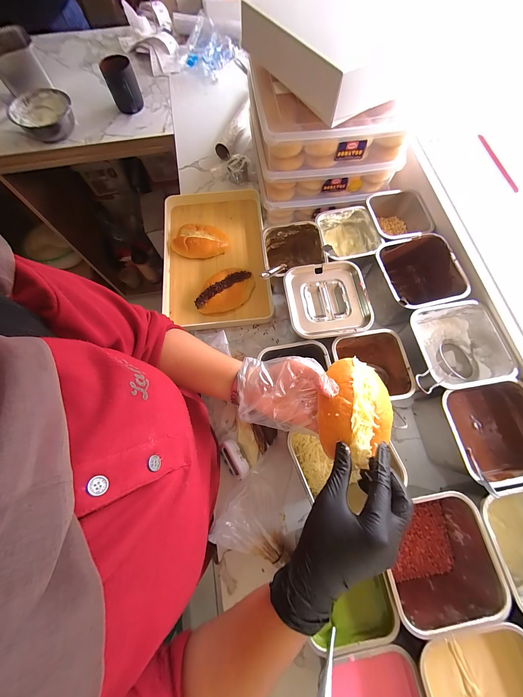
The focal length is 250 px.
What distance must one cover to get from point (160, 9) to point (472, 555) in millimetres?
1612

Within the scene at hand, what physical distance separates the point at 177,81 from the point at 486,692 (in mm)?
1480

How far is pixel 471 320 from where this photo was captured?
1.446 feet

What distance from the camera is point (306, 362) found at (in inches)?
12.10

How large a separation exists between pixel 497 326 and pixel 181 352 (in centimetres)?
50.4

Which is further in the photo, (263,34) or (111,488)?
(263,34)

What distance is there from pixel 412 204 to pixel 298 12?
0.43 meters

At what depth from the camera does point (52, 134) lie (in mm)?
674

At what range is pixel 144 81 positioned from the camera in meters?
0.80

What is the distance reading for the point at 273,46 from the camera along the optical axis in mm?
424

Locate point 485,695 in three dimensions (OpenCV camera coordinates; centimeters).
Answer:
(25.8, 40.0, 28.3)

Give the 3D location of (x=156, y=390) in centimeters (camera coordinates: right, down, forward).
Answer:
(-10.6, 4.2, 24.8)

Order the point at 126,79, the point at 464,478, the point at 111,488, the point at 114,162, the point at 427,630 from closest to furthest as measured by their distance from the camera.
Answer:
the point at 111,488, the point at 427,630, the point at 464,478, the point at 126,79, the point at 114,162

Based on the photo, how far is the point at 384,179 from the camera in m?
0.51

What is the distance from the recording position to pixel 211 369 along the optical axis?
0.34 m

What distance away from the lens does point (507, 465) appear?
369 millimetres

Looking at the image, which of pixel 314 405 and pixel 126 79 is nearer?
pixel 314 405

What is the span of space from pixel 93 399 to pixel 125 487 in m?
0.07

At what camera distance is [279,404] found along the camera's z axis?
31.8 cm

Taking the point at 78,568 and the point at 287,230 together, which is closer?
the point at 78,568

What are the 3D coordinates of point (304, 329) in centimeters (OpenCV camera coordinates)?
(7.0, -3.1, 40.6)

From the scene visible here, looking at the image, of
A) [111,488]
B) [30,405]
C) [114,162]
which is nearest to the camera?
[30,405]

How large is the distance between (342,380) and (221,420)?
0.861ft
